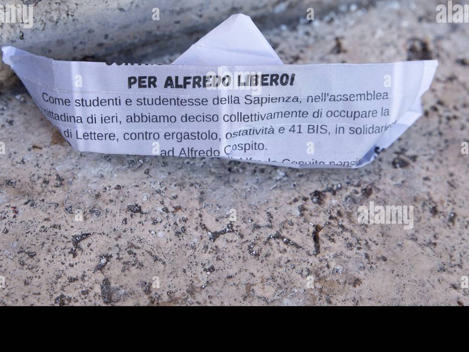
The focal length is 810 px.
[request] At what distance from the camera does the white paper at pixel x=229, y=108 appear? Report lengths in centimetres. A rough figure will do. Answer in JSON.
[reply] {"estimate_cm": 29}
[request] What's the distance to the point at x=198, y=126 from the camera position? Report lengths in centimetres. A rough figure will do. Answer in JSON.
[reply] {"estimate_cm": 29}
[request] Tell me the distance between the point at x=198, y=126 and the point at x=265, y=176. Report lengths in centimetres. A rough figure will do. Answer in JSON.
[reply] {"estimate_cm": 3}
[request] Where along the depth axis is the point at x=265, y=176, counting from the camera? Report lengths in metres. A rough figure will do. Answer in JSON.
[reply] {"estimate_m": 0.29}
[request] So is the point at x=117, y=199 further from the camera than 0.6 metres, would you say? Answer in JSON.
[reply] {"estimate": false}
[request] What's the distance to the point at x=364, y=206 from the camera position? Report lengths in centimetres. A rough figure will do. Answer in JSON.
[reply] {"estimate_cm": 29}
